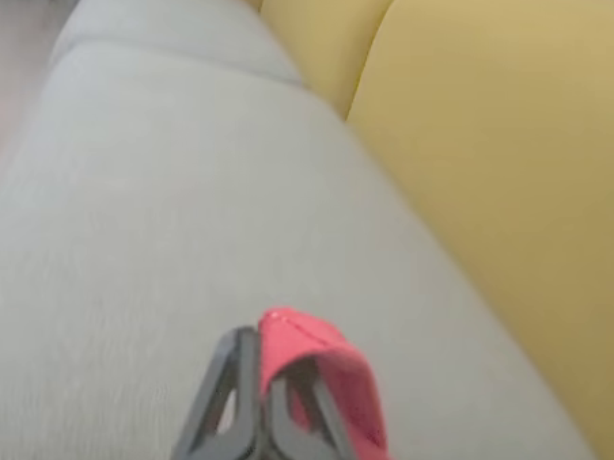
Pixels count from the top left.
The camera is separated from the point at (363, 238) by 74.5cm.
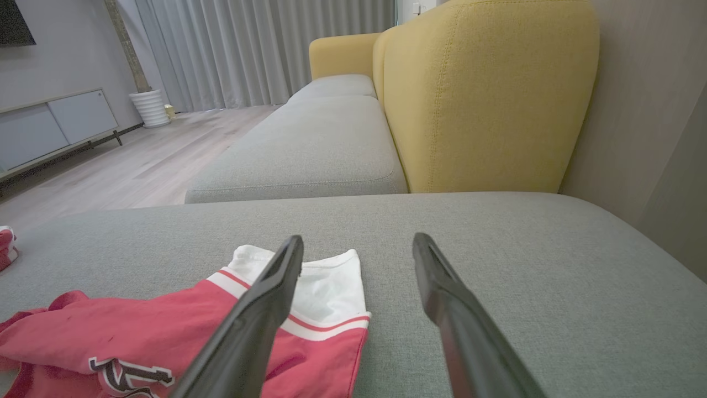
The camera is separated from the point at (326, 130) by 86.8cm.
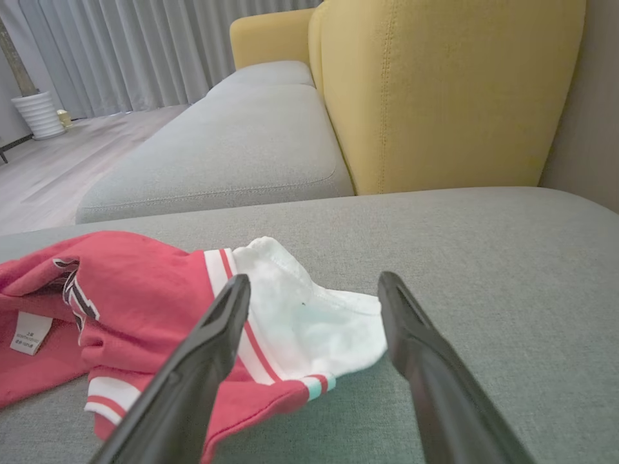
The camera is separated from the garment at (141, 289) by 17.8cm.
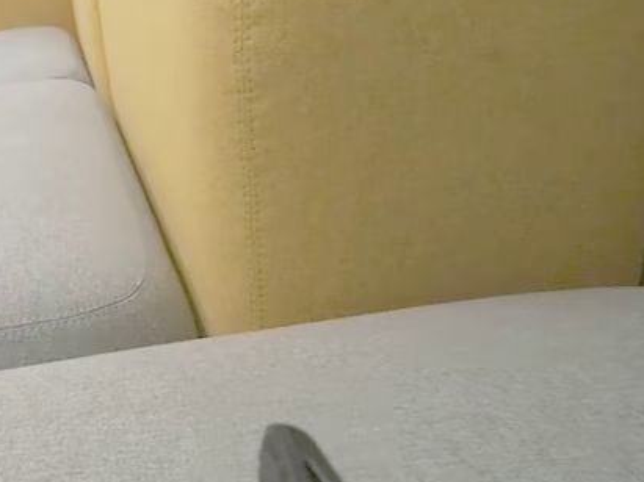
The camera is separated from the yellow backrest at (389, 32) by 51.0cm.
